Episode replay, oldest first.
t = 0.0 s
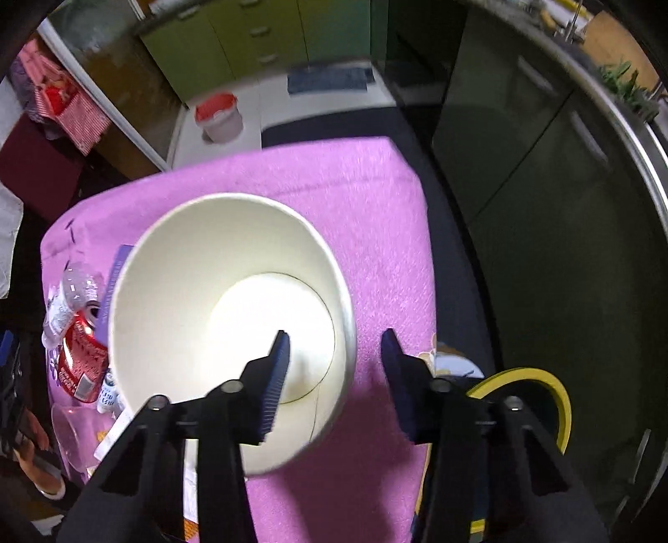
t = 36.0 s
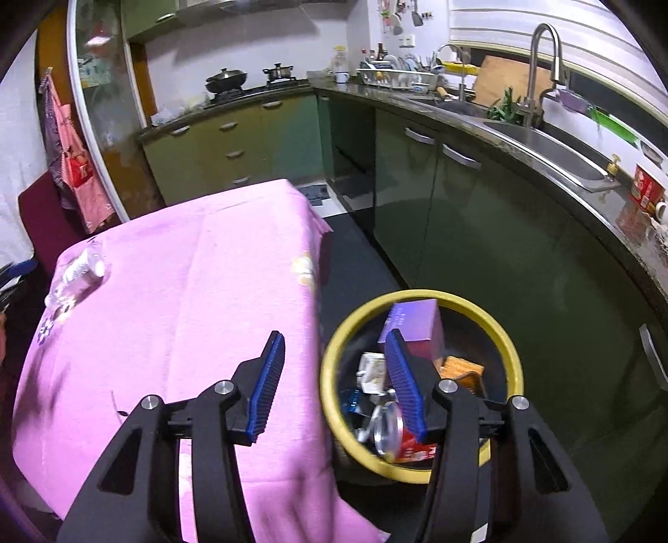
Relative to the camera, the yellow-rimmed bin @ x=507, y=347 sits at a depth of 0.251 meters.
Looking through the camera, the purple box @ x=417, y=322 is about 0.262 meters away.
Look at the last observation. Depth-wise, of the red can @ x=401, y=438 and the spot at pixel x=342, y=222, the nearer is the red can @ x=401, y=438.
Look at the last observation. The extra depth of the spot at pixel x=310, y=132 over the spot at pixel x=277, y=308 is 1.366 meters.
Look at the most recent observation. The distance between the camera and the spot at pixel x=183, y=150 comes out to 1.411 meters.
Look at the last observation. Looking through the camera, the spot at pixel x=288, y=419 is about 0.183 meters away.
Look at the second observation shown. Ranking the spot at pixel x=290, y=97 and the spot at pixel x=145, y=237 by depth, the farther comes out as the spot at pixel x=290, y=97.
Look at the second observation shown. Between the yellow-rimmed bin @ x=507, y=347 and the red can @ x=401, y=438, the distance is 0.175 meters.
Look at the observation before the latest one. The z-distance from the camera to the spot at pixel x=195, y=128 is 1.234 meters.
